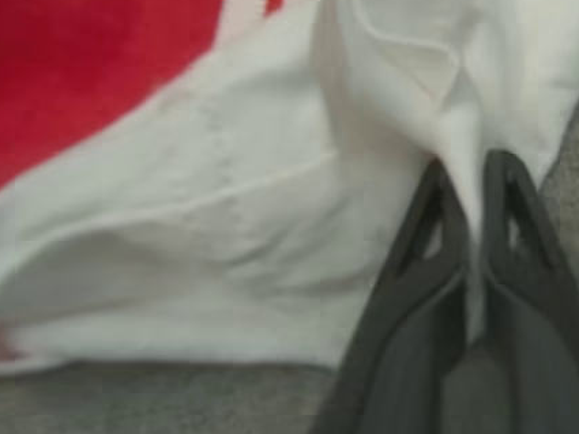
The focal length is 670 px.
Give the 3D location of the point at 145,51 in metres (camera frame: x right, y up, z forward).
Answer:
(-0.026, 0.030, 0.127)

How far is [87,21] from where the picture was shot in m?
0.127

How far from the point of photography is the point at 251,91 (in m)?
0.093

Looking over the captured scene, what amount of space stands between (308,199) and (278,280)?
1.3 cm

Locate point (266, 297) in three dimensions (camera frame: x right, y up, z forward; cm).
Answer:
(-0.3, -1.1, 10.1)

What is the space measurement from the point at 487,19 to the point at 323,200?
1.38 inches

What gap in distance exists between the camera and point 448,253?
0.263ft

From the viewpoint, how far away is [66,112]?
0.443ft

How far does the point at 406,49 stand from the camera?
8.9 centimetres

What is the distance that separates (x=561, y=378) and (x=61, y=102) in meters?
0.106

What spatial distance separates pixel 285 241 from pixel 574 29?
0.167 feet

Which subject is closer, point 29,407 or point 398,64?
point 398,64

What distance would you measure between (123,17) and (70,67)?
1.5 cm

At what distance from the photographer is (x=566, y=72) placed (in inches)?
3.52

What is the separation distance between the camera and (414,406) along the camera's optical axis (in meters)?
0.068

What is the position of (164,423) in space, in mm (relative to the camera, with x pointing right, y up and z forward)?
(-18, -31, 116)

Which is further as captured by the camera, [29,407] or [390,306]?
[29,407]

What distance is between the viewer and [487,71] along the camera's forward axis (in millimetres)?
91

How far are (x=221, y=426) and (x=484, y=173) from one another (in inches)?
2.20

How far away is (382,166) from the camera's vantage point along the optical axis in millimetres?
93
